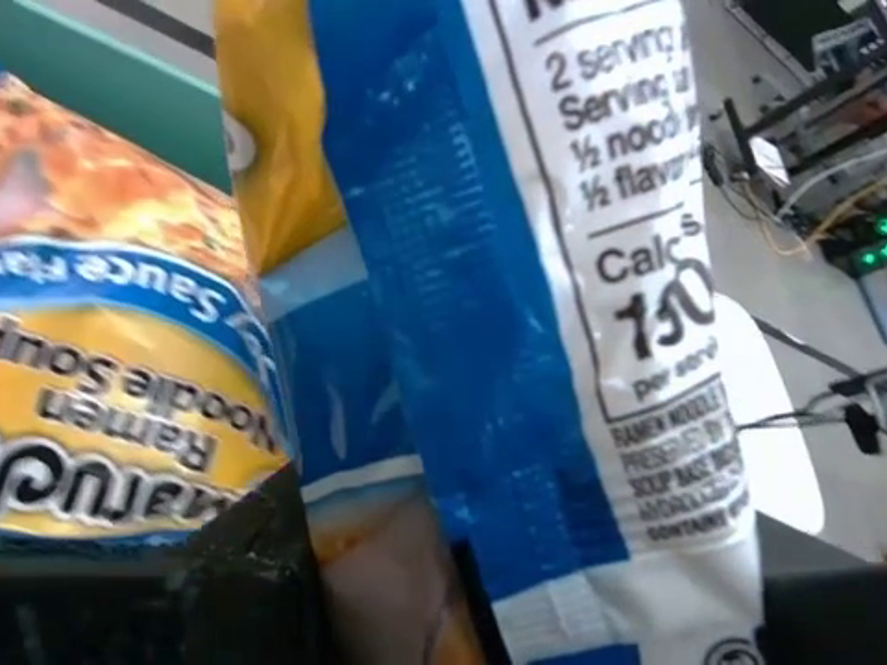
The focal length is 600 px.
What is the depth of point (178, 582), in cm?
3.5
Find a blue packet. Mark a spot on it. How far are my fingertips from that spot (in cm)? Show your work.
Where the fingertips would meet: at (453, 437), depth ≈ 10.9 cm
Blue packet: at (510, 132), depth ≈ 5.0 cm
Ahead = object depth − fingertip depth = 5.0 − 10.9 = -5.9 cm
Right of the fingertips ≈ -0.1 cm
Down from the fingertips ≈ -3.5 cm
Straight-line distance = √(ahead² + right² + down²) = √((-5.9)² + (-0.1)² + (-3.5)²) = 6.9 cm
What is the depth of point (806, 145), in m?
3.43
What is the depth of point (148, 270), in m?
0.14
